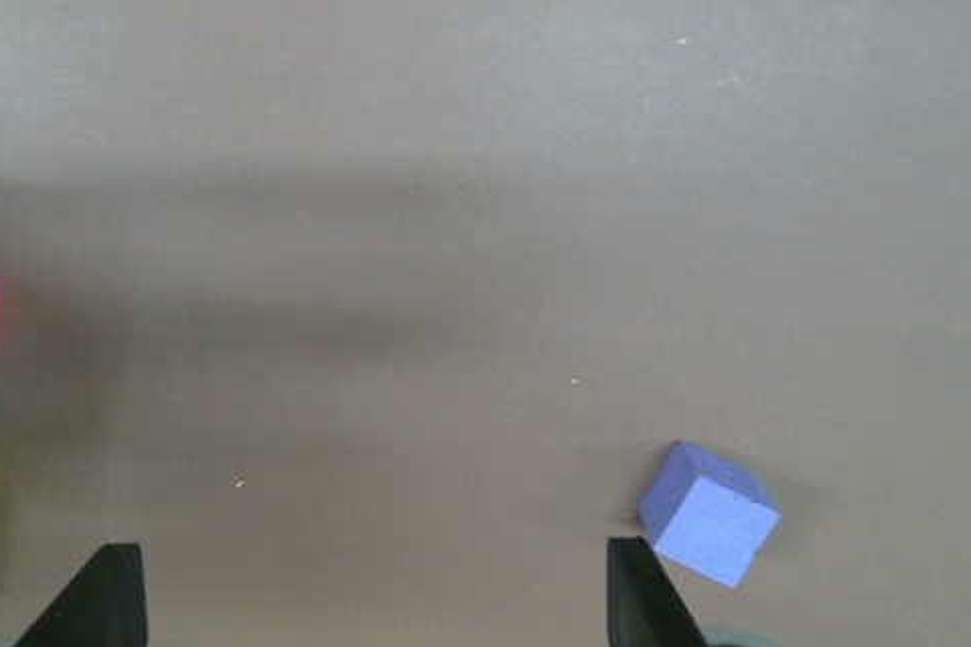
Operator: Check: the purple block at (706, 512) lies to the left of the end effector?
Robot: No
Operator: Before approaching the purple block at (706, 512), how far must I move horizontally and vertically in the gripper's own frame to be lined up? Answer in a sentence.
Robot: The alignment correction needed for the purple block at (706, 512) in the gripper frame is 18.8 cm to the right and 13.5 cm down.
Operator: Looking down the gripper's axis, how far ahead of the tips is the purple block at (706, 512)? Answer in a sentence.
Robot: In the gripper's forward direction, the gap from the tips to the purple block at (706, 512) measures 31.4 cm.
